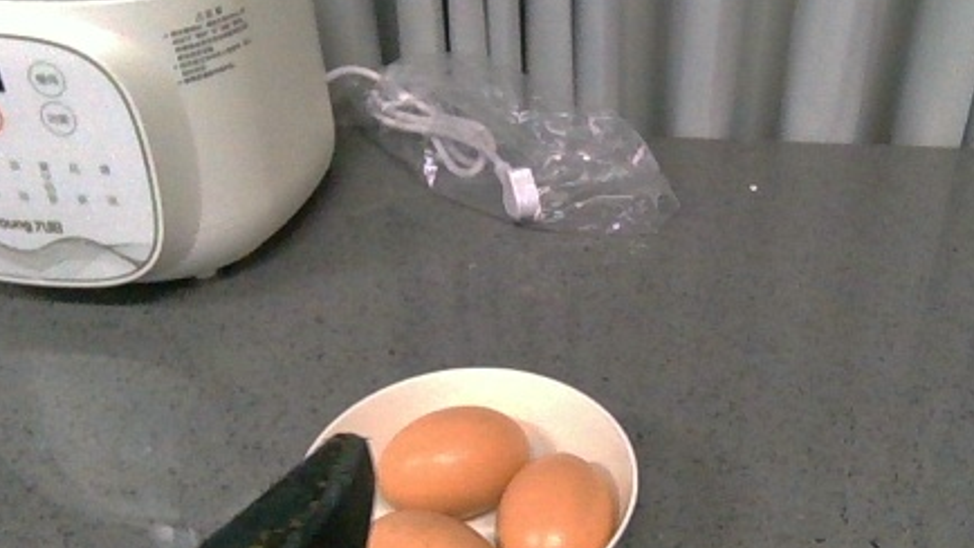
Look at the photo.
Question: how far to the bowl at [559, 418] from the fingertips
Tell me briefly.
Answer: 0.257 m.

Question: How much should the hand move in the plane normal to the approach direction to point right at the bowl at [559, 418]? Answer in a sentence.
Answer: The gripper should go 0.022 m left and 0.161 m down.

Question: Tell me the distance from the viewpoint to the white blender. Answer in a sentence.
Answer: I'd estimate 0.404 m.

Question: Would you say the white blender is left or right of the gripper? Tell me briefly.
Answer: My answer: left.

